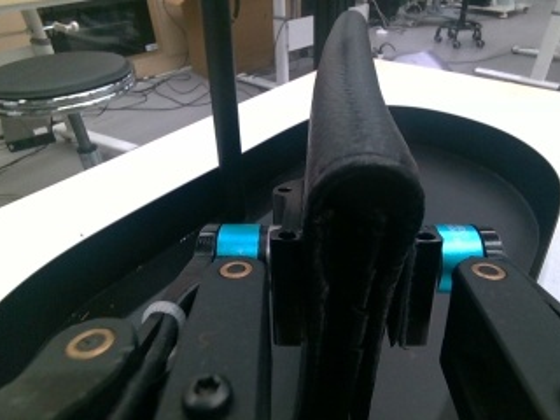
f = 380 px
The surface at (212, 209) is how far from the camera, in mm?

Looks like 203 mm.

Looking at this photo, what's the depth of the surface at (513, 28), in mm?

Somewhere near 3294 mm.

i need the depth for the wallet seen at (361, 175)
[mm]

57 mm, roughly.

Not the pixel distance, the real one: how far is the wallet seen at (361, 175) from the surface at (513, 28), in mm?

About 4211 mm.

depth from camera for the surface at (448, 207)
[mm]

Its depth is about 217 mm.

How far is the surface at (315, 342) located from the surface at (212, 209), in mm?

Close to 135 mm.

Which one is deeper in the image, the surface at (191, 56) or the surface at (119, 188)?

It's the surface at (191, 56).

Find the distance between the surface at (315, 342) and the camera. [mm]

The depth is 77 mm.

